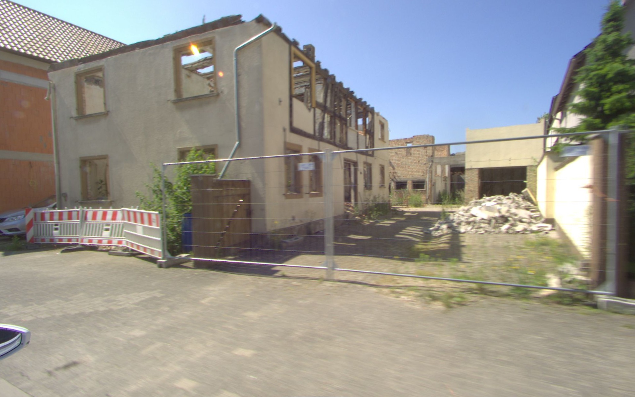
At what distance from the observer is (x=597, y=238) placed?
381 centimetres

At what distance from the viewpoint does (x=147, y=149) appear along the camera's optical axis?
29.8ft

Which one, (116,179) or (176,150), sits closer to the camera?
(176,150)

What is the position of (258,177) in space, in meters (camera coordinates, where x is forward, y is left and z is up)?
(7.74, 1.42, 0.61)

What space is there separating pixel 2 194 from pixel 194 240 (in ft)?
39.3

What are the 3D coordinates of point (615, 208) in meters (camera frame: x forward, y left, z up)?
(3.57, -3.27, -0.04)

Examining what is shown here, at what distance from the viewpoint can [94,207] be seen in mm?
10124

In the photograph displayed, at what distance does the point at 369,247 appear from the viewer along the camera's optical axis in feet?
26.4

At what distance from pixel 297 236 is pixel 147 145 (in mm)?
4892

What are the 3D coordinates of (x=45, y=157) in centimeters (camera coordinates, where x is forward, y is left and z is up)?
(1355, 1137, 190)

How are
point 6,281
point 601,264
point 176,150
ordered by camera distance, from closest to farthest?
point 601,264, point 6,281, point 176,150

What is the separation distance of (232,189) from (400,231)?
20.7 ft

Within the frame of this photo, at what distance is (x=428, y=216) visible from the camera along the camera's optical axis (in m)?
17.0

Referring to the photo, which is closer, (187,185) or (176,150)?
(187,185)

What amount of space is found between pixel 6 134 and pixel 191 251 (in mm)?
11392

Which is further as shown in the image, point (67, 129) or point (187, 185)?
point (67, 129)

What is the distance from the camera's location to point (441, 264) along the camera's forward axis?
6061mm

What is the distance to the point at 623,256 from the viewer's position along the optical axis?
3.72 m

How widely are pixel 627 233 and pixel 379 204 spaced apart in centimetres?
1333

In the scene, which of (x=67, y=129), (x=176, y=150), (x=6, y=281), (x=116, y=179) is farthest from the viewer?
(x=67, y=129)

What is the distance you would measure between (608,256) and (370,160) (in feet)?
43.0

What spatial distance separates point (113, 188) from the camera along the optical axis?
974cm

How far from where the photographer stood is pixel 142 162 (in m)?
9.24
